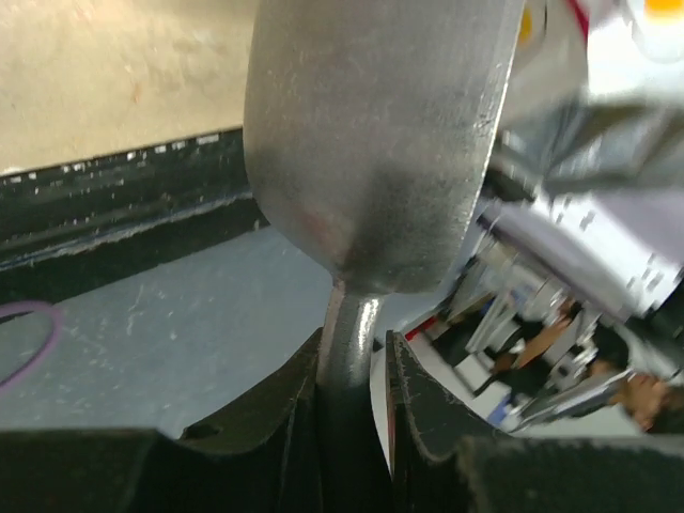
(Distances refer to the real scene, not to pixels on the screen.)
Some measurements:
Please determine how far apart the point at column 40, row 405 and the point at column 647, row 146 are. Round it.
51 cm
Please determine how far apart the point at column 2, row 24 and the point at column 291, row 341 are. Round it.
49 cm
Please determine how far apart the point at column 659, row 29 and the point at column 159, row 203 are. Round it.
34 cm
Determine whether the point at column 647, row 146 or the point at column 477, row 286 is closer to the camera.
the point at column 647, row 146
